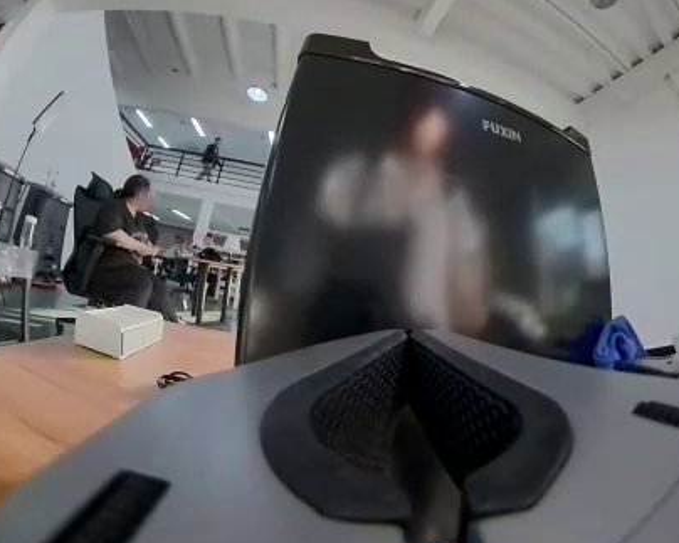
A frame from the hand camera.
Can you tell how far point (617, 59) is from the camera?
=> 80.7 centimeters
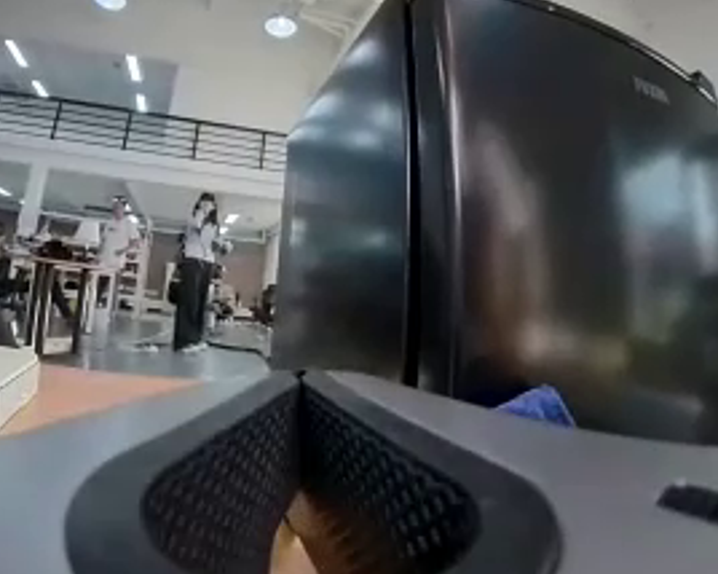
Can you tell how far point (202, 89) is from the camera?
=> 529.4 centimeters
